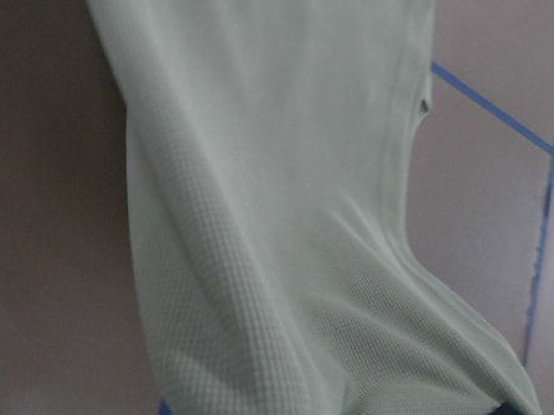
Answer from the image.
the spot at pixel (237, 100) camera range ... 15.1 inches
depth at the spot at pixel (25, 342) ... 12.0 inches
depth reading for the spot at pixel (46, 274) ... 12.3 inches
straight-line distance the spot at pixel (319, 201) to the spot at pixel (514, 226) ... 10.8 inches
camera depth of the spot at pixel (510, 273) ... 23.6 inches
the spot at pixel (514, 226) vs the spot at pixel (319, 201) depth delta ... 6.9 inches
